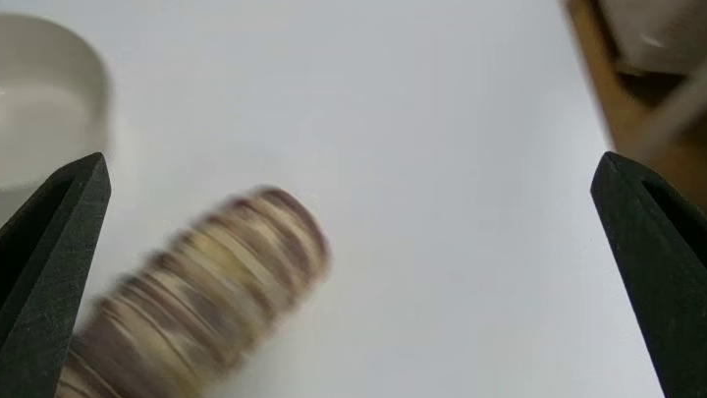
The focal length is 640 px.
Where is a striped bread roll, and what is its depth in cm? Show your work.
Location: (182, 320)
Endpoints: (144, 266), (240, 365)
Span in the image = √((240 − 144)² + (365 − 266)²) = 138 px
True span ≈ 6.6 cm
Depth = focal length × true span / span in the image = 640 × 6.6 / 138 = 30.6 cm
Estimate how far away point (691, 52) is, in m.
1.463
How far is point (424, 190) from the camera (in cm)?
41.0
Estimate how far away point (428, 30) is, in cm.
49.1
